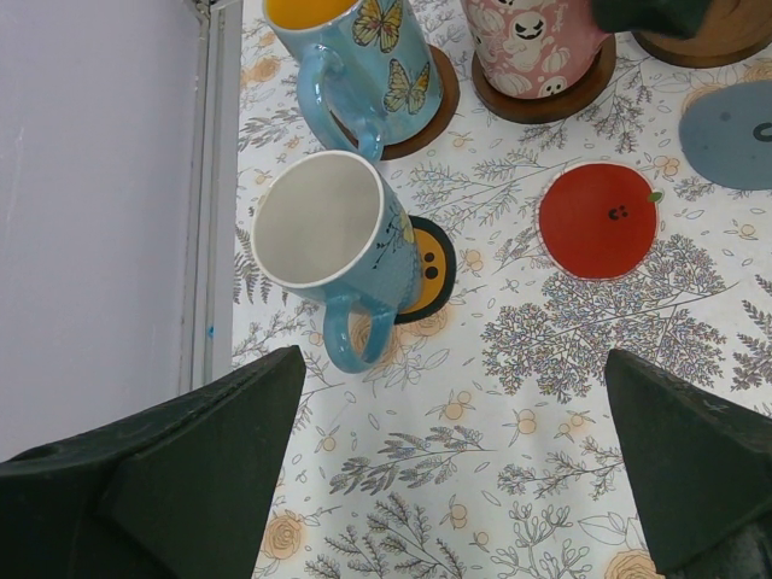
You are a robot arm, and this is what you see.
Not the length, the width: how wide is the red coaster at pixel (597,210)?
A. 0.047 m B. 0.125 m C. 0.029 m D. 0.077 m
D
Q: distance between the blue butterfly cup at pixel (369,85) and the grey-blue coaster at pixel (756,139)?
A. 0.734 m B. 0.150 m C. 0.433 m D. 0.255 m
D
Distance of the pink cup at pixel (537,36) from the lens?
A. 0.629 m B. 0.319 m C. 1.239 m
B
